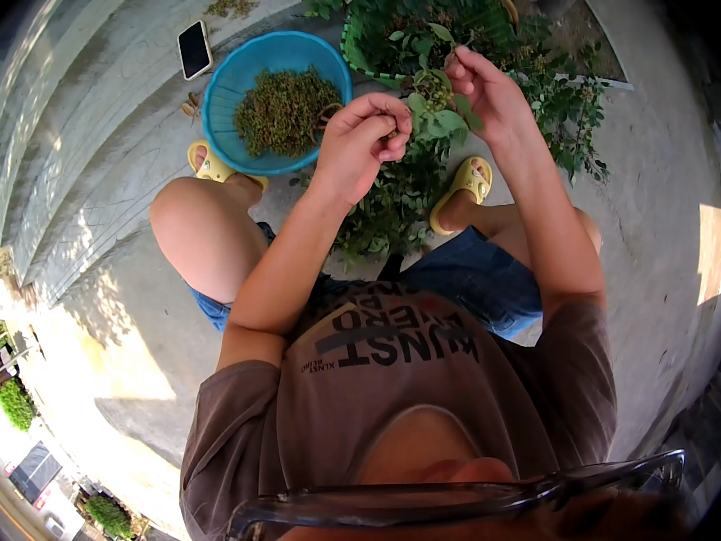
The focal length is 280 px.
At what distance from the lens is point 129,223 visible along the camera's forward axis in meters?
0.73

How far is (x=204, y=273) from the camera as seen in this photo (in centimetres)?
32.9

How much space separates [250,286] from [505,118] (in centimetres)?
33.2

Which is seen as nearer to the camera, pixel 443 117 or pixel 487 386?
pixel 487 386

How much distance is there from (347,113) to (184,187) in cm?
22.0

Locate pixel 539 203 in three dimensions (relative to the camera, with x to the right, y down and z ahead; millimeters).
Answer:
(187, -71, 241)

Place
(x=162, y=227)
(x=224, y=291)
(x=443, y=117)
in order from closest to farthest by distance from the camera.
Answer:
1. (x=443, y=117)
2. (x=162, y=227)
3. (x=224, y=291)

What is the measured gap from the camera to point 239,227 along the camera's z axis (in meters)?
0.35

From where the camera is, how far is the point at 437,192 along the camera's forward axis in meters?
0.74

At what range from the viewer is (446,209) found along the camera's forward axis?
73.5 centimetres

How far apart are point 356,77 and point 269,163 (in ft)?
0.95

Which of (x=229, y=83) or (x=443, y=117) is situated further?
(x=229, y=83)

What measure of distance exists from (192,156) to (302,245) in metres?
0.55

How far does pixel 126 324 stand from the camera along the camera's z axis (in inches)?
42.05

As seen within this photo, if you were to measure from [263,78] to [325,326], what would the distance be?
24.66 inches

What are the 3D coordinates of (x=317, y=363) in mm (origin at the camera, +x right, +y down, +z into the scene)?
(-39, 87, 247)

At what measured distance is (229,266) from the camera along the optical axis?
0.34 metres

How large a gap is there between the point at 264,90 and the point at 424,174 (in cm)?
47.2

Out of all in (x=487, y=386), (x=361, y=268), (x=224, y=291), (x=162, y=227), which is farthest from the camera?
(x=361, y=268)

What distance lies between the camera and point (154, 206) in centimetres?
27.3

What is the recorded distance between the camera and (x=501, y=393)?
0.711 feet

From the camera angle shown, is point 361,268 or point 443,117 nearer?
point 443,117

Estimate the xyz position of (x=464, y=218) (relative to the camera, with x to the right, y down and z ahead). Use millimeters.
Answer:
(259, -129, 648)
